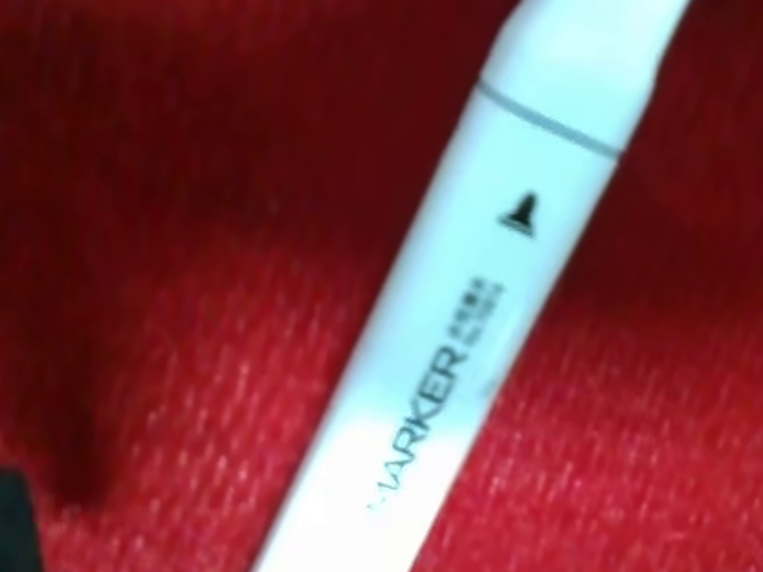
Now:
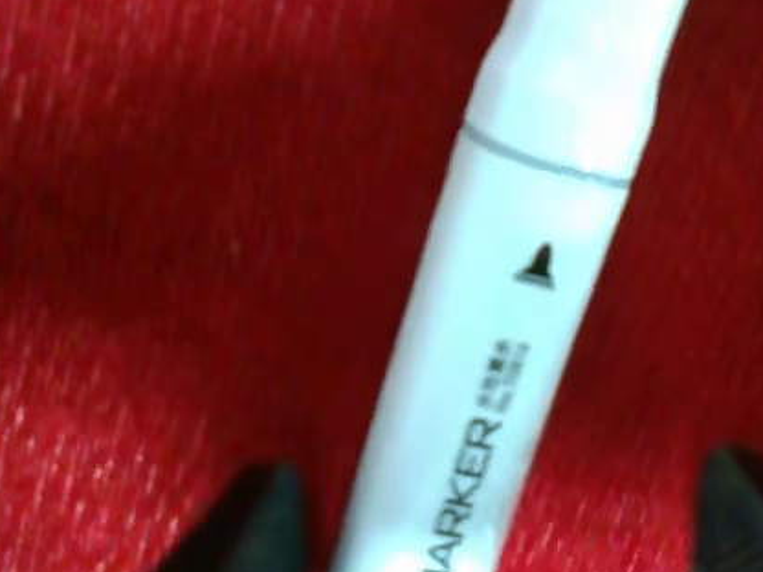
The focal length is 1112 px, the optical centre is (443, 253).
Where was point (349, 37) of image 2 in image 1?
[374, 9]
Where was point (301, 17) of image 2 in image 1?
out of view
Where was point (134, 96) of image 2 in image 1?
[178, 65]
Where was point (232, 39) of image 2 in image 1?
[266, 12]
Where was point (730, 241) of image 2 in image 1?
[731, 195]
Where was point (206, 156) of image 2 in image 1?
[244, 121]
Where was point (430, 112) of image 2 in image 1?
[449, 78]
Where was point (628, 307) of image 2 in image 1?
[635, 258]
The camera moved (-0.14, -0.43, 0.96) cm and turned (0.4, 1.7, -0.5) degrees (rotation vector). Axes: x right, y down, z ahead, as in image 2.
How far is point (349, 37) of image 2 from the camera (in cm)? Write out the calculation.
Same point in image 1: (374, 9)
Lens distortion: small
With the camera's turn undone = (374, 9) rotated by (-0.4, -1.7, 0.5) degrees = (343, 16)
Shift in y = 16 − 37 = -21 px
Pixels from centre = 16 − 253 = -237 px
Depth = (focal length × move down − pixels from centre × move ahead) ÷ shift = (1112 × (-0.43) − (-237) × 0.96) ÷ (-21) = (-478.16 − (-227.52)) ÷ (-21) = -250.64 ÷ (-21) = 11.9 cm
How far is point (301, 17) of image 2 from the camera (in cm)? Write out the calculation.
Same point in image 1: out of view, so can't triangulate
Estimated depth ≈ 11.1 cm
